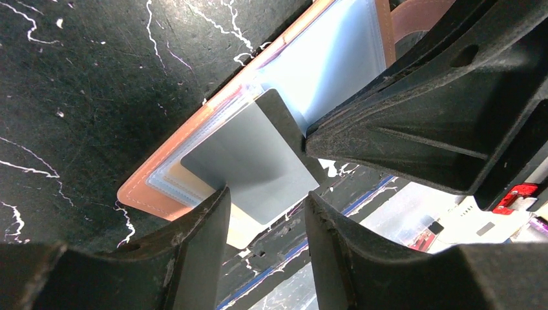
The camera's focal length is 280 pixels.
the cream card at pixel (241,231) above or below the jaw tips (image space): below
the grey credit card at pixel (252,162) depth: 14.8 cm
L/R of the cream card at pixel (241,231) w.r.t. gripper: left
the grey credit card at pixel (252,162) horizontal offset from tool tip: 0.6 cm left
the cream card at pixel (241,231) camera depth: 19.1 cm
